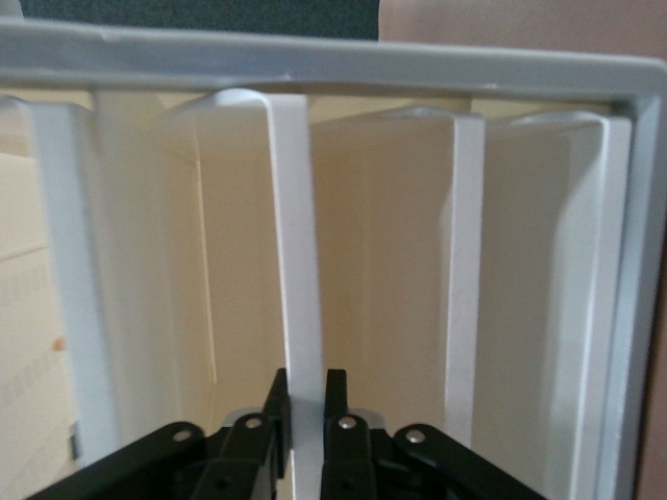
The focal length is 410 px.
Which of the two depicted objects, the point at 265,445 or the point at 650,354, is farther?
the point at 650,354

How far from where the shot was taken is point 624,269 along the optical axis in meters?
0.171

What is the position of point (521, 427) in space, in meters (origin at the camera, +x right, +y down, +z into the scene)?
(0.102, 0.096, 0.221)

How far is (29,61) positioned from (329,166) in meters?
0.224

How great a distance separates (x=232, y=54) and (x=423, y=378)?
151 millimetres

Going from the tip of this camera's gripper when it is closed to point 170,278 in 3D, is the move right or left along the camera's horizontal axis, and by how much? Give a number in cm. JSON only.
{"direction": "left", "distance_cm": 7.6}

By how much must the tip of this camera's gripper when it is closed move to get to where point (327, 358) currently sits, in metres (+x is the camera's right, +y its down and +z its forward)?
(0.003, 0.026, 0.177)

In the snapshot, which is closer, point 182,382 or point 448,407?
point 448,407

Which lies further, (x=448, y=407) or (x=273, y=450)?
(x=448, y=407)

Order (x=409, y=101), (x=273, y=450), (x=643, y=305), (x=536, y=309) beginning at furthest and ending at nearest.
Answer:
1. (x=536, y=309)
2. (x=643, y=305)
3. (x=409, y=101)
4. (x=273, y=450)

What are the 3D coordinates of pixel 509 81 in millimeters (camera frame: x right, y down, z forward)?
(59, -59, 137)

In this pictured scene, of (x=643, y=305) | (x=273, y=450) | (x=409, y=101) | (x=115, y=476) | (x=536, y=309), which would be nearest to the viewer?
(x=115, y=476)

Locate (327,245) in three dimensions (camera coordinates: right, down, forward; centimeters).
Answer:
(-0.8, -0.8, 34.3)

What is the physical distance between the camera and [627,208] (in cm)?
16.7

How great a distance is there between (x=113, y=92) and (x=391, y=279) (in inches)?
6.34

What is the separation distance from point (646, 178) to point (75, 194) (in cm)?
20.8

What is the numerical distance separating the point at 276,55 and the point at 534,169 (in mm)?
144

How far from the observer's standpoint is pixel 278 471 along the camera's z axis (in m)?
0.129

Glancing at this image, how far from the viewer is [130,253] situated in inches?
6.00

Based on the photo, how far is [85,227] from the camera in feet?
0.396

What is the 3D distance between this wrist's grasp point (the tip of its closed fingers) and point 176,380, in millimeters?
83

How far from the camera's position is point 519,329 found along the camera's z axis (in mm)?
218

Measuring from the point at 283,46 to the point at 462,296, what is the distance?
104mm

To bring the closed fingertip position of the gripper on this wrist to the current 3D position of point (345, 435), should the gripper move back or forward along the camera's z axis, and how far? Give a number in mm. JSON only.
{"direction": "back", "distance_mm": 52}

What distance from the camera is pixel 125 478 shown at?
95mm

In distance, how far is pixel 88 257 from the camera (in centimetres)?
12.2

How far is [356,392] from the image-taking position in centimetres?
30.2
